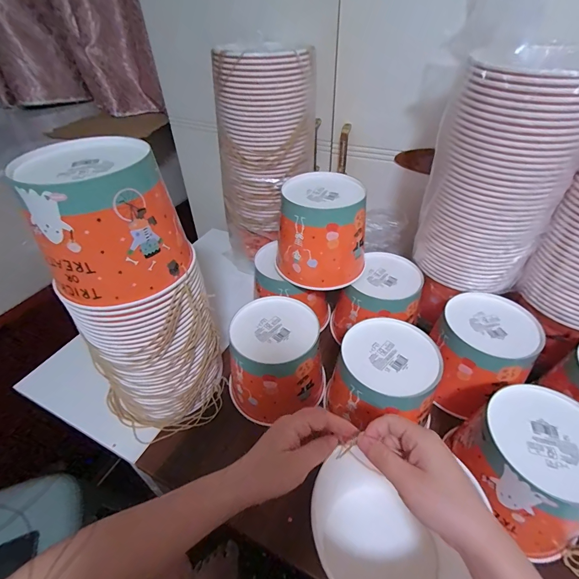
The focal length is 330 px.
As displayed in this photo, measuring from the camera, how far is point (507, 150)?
39.8cm

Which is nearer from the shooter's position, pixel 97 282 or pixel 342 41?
pixel 97 282

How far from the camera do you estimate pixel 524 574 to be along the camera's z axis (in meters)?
0.23

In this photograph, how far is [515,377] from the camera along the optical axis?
451 millimetres

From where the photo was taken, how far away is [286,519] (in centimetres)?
41.7

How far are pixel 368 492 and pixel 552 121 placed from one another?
19.08 inches

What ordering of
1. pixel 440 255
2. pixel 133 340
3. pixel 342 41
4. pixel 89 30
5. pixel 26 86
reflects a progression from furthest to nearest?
pixel 26 86 > pixel 89 30 > pixel 342 41 > pixel 440 255 > pixel 133 340

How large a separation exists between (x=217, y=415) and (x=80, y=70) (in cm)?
123.3

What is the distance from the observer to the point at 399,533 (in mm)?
398

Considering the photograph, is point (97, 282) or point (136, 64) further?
point (136, 64)

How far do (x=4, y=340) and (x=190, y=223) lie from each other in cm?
59.5

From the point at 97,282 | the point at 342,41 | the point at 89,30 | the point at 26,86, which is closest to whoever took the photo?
the point at 97,282

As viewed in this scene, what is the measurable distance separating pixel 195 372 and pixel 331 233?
0.929ft

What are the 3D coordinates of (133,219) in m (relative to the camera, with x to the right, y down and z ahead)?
(-0.153, -0.069, 0.324)

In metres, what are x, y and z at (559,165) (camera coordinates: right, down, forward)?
(0.313, -0.144, 0.384)

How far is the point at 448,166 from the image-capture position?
0.45m

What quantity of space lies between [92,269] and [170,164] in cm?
76.4

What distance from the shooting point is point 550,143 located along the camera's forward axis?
374 millimetres

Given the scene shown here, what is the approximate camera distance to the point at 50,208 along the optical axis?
29.4 cm

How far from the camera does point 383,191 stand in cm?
70.5

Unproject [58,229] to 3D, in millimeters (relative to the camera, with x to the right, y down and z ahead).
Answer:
(-215, -55, 307)

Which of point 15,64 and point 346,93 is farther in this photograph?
point 15,64

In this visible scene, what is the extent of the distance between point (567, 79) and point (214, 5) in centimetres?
100.7
